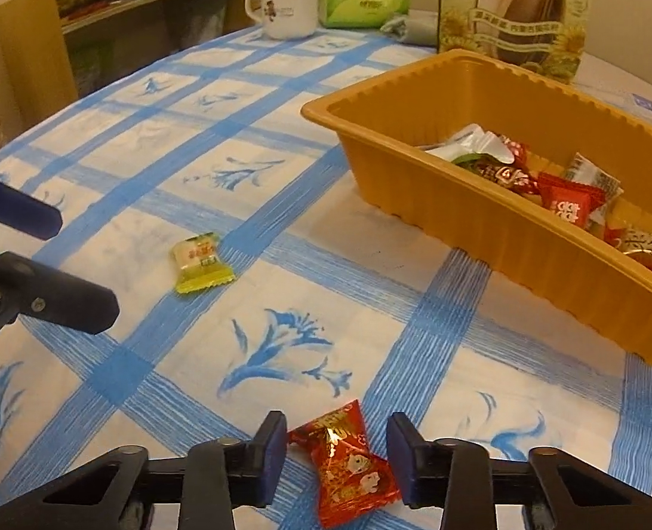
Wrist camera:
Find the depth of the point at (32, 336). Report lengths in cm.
About 21.4 cm

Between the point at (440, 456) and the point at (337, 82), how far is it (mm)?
About 441 mm

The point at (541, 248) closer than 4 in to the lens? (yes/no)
No

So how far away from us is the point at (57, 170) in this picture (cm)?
About 35.2 cm

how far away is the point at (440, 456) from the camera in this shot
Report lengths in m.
About 0.088 m

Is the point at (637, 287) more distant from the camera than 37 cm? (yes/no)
No

